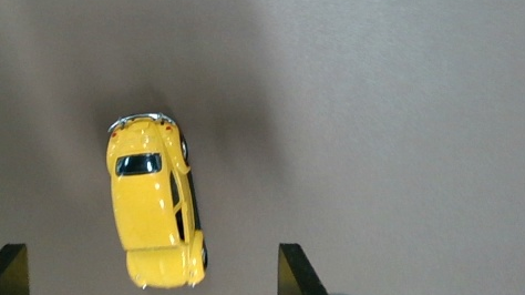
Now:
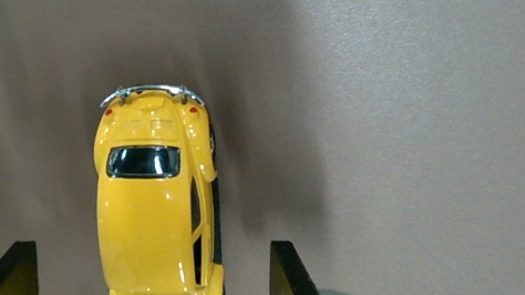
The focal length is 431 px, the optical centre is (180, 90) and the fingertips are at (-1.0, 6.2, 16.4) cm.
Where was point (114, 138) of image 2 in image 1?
[119, 151]
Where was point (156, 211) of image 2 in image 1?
[150, 196]
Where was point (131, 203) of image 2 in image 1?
[133, 193]
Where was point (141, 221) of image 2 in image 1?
[140, 203]
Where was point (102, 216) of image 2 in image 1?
[116, 203]
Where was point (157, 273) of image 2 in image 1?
[155, 238]
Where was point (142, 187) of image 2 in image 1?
[139, 182]
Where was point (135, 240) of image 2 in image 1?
[139, 217]
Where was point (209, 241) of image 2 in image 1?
[188, 212]
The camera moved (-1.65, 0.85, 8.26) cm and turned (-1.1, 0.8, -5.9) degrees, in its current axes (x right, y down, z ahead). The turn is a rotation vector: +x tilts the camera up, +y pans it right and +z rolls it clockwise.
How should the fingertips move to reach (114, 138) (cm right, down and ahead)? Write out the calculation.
In image 1: (119, 151)
Lens distortion: small
With the camera's turn undone = (119, 151) rotated by (1.1, -0.8, 5.9) degrees = (107, 136)
Shift in x = 107 − 114 = -7 px, too small to triangulate
Depth by eye ≈ 15.4 cm
Right of the camera = (x − centre x) × depth ÷ focal length = (114 − 180) × 15.4 ÷ 431 = -2.4 cm
Down from the camera = (y − centre y) × depth ÷ focal length = (138 − 90) × 15.4 ÷ 431 = 1.7 cm
From the fingertips = (right, down, depth) − fingertips = (-2.4, 1.7, 15.4) − (-1.0, 6.2, 16.4) = (-1.4, -4.5, -1.0) cm
Between the fingers? no
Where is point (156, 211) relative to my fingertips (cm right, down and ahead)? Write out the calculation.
In image 1: (150, 196)
Lens distortion: small
With the camera's turn undone = (150, 196) rotated by (1.1, -0.8, 5.9) degrees = (134, 183)
Shift in y = 183 − 211 = -28 px
Pixels from centre = 183 − 90 = 93 px
Depth = (focal length × move down − pixels from centre × move ahead) ÷ shift = (431 × 0.85 − 93 × 8.26) ÷ (-28) = (366.35 − 768.18) ÷ (-28) = -401.83 ÷ (-28) = 14.4 cm
Right of the camera = (x − centre x) × depth ÷ focal length = (156 − 180) × 14.4 ÷ 431 = -0.8 cm
Down from the camera = (y − centre y) × depth ÷ focal length = (211 − 90) × 14.4 ÷ 431 = 4.0 cm
From the fingertips = (right, down, depth) − fingertips = (-0.8, 4.0, 14.4) − (-1.0, 6.2, 16.4) = (0.2, -2.2, -2.0) cm
Between the fingers? no
